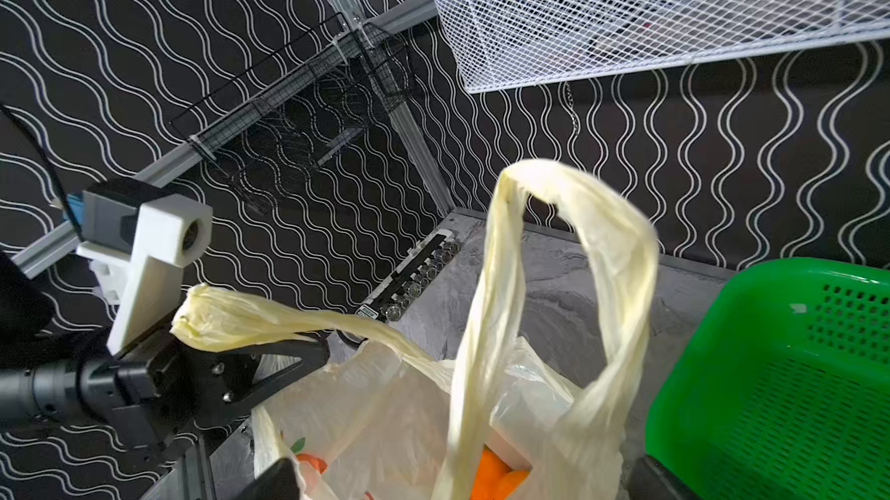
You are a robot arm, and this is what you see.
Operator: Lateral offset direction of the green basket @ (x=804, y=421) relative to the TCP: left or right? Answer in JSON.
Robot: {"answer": "right"}
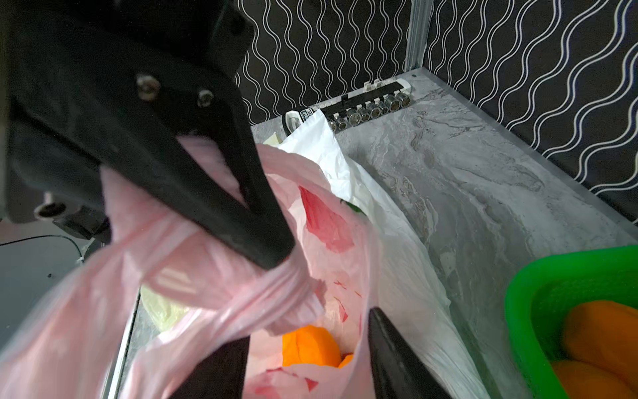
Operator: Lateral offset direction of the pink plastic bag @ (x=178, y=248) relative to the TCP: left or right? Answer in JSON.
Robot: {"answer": "left"}
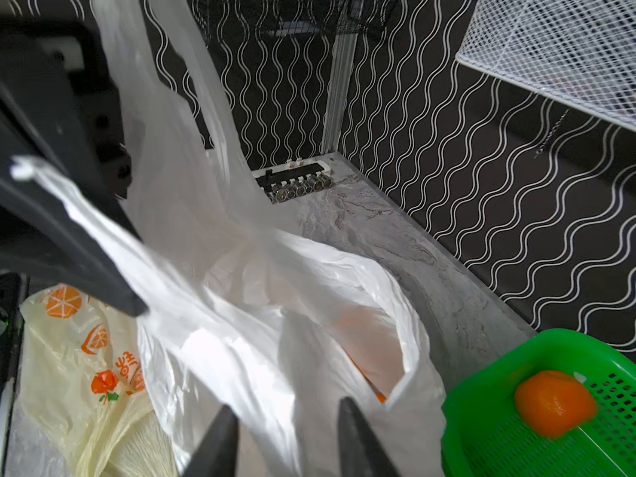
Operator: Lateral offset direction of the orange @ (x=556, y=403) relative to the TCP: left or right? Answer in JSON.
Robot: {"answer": "right"}
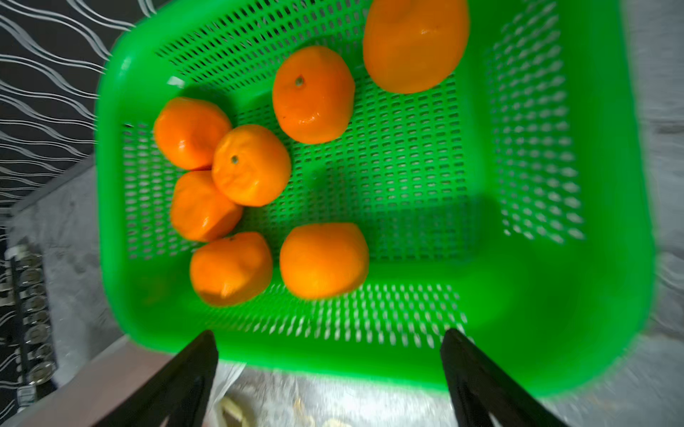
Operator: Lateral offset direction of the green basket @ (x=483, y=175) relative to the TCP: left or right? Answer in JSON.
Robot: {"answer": "right"}
